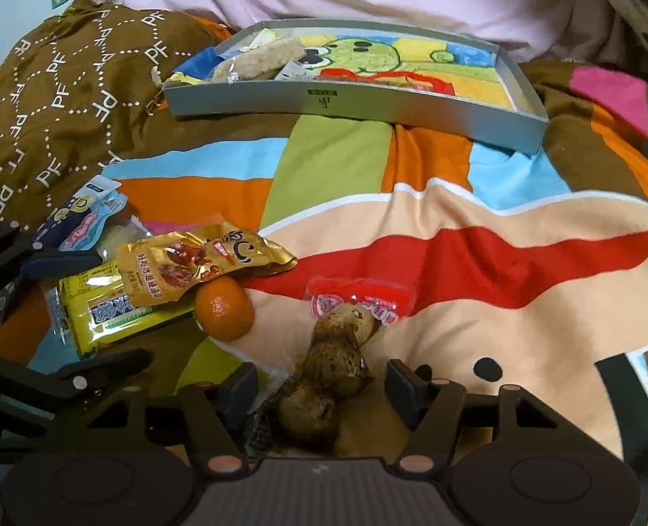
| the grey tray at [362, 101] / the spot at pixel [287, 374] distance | 200 mm |
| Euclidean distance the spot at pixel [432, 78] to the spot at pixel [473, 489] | 322 mm |
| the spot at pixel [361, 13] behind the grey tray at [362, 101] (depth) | 123 mm |
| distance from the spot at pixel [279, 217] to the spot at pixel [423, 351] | 130 mm |
